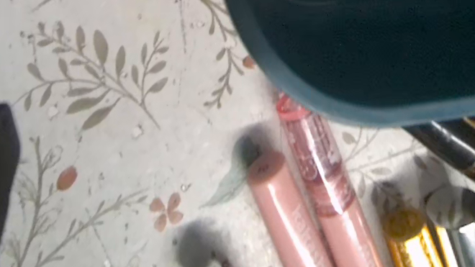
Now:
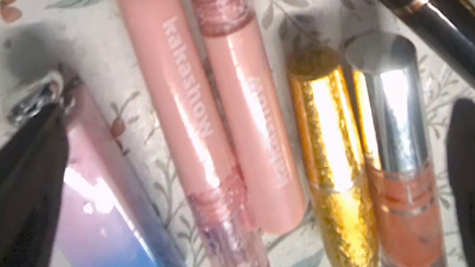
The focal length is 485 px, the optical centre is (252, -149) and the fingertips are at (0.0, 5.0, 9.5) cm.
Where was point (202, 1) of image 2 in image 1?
[316, 189]
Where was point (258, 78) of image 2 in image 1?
[364, 246]
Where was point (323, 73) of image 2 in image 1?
[413, 232]
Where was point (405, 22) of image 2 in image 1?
[469, 178]
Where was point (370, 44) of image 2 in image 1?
[444, 197]
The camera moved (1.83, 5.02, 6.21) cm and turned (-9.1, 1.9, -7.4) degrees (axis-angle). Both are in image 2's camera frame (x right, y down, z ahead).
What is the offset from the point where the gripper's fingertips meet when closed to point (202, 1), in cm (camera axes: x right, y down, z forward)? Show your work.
Same point in image 1: (316, 189)
Lens distortion: small, but non-square pixels can throw off triangulation
Depth by eye ≈ 13.6 cm
Right of the camera ≈ -1.4 cm
Down from the camera ≈ 3.9 cm
Offset = (right, down, depth) - fingertips = (-1.4, 3.9, 13.6) - (0.0, 5.0, 9.5) = (-1.4, -1.1, 4.1) cm
Between the fingers? no
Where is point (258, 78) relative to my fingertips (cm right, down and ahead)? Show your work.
Same point in image 1: (364, 246)
Lens distortion: small, but non-square pixels can throw off triangulation
Depth by eye ≈ 14.1 cm
Right of the camera ≈ 0.1 cm
Down from the camera ≈ 6.2 cm
Offset = (right, down, depth) - fingertips = (0.1, 6.2, 14.1) - (0.0, 5.0, 9.5) = (0.1, 1.2, 4.6) cm
Between the fingers? no
